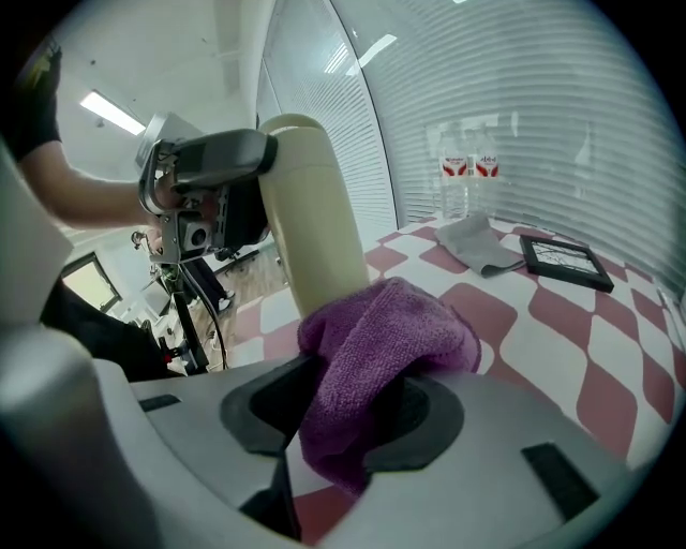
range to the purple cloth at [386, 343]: 0.072 m.
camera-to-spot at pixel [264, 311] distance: 0.250 m.
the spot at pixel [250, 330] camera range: 0.218 m.
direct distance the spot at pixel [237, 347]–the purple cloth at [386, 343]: 0.222 m.
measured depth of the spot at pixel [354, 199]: 0.866 m.
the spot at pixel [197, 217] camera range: 0.127 m.
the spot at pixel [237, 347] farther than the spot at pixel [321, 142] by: 0.110 m.
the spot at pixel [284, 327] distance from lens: 0.207 m.
